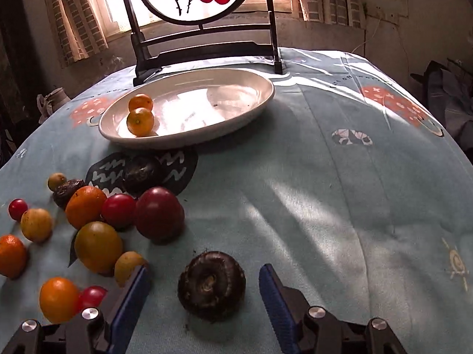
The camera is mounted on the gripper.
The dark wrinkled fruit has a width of 3.9 centimeters.
